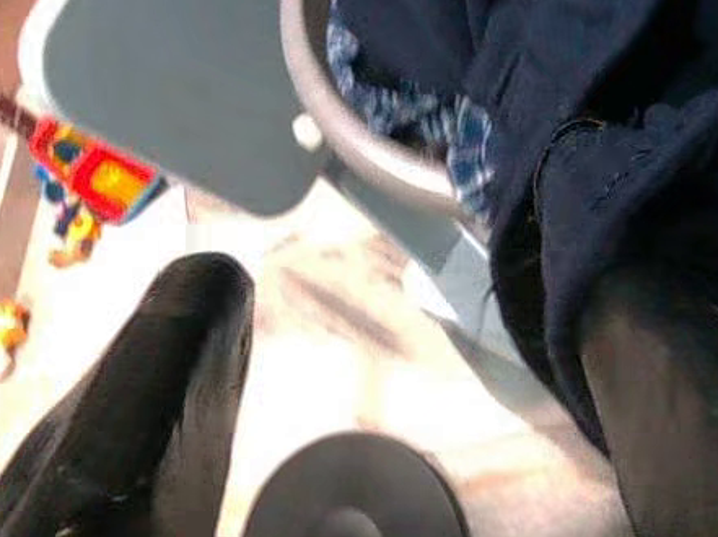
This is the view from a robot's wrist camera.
Comparing point (692, 254) and point (96, 394), the smaller distance from the camera belongs to point (96, 394).
Measured point to point, point (302, 166) and point (585, 28) are 0.302 metres apart.
The camera's distance to point (171, 445) comes out to 0.064 metres.
Going straight from point (17, 246) to point (692, 254) covers 1.396 metres.
Point (608, 438) has a depth from the camera of 0.087 metres.
From the camera's viewpoint, the closer of point (585, 28) and point (302, 166) is point (585, 28).
The straight-line distance between point (608, 438) and point (171, 445) is 0.057 metres.
Relative to the camera, point (17, 246) sits at a depth of 1.290 metres.
